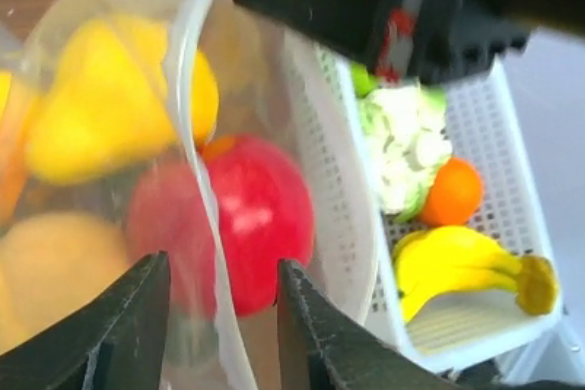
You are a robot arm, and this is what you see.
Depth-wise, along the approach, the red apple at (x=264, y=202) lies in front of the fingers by 65mm.
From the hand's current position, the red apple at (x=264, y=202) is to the right.
